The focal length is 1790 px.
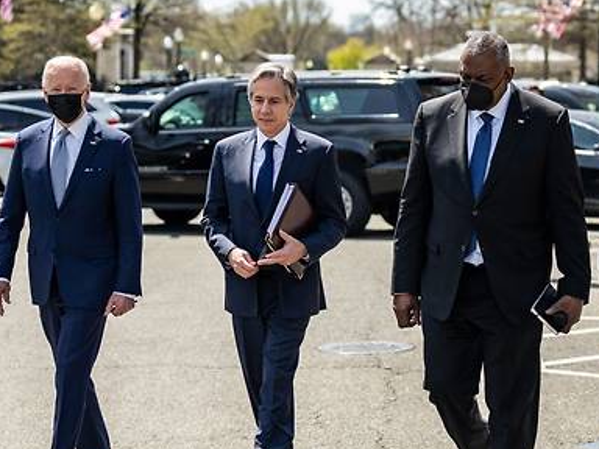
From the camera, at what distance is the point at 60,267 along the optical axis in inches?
273

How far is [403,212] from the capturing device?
6427 millimetres

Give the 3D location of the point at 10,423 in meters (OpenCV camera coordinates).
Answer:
(-1.43, 0.98, 8.86)

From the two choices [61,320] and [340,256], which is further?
[340,256]

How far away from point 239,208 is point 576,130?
14.2m

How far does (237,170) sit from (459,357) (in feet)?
4.00

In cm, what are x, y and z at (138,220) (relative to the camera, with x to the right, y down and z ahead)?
(-63, -2, 696)

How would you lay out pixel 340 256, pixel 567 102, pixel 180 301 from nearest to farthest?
pixel 180 301 < pixel 340 256 < pixel 567 102

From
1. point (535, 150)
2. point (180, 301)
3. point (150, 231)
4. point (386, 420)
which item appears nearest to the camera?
point (535, 150)

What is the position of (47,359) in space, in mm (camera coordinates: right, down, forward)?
(-1537, 823, 10962)

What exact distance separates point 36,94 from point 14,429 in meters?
19.3

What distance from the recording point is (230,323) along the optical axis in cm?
1247

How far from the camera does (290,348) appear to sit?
6934mm

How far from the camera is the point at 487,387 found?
6.36 m

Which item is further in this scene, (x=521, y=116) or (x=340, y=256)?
(x=340, y=256)

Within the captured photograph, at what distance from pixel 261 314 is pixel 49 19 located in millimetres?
58256

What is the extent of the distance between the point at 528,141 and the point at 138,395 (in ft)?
13.2

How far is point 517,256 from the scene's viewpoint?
246 inches

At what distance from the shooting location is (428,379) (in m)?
6.47

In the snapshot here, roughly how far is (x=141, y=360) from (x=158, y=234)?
367 inches

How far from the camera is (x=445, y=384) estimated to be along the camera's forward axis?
21.1 feet

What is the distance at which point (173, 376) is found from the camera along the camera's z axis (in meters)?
10.3

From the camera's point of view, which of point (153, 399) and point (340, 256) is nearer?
point (153, 399)
